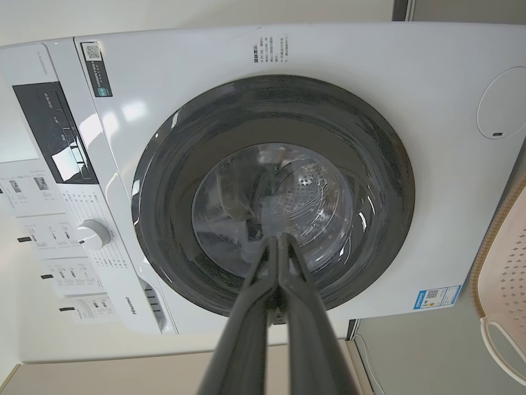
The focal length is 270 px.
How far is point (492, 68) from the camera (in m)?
0.421
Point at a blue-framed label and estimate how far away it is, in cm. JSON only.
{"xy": [440, 297], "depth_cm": 69.1}
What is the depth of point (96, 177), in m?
0.480
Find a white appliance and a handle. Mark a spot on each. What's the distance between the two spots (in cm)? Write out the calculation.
White appliance: pixel (392, 105), depth ≈ 43.5 cm
Handle: pixel (489, 342), depth ≈ 42.3 cm
Difference in the image plane ≈ 41.4 cm
Depth difference = 43.5 - 42.3 = 1.2 cm
Total distance = sqrt(difference in the image plane^2 + depth difference^2) = sqrt(41.4^2 + 1.2^2) = 41.4 cm
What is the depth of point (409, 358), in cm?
106.4
